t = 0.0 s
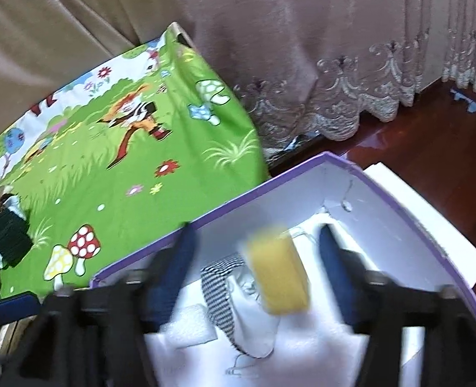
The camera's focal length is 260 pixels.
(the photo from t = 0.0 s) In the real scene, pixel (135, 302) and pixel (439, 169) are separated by 1.189 metres, point to point.
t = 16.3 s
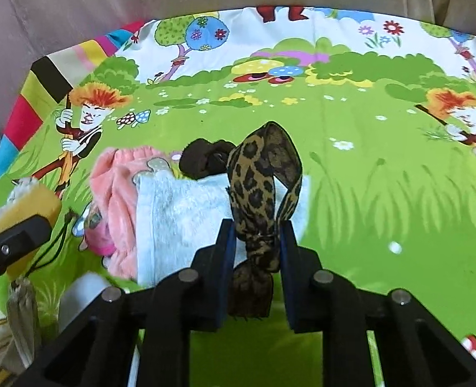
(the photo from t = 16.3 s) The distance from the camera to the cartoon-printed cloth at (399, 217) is 0.196 metres.
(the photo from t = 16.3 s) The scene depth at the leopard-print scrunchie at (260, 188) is 0.119 metres.
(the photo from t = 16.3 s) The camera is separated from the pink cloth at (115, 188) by 0.199 metres.
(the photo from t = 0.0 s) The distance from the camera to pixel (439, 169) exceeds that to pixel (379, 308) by 0.789 metres.
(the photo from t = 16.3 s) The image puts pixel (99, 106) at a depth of 0.408 metres.
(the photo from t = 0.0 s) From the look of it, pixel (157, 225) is 0.275 metres from the camera.
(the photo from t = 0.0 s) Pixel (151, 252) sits 0.256 metres from the camera.
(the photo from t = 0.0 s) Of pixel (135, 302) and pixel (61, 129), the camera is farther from pixel (61, 129).
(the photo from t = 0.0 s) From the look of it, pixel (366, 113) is 1.059 metres from the camera.
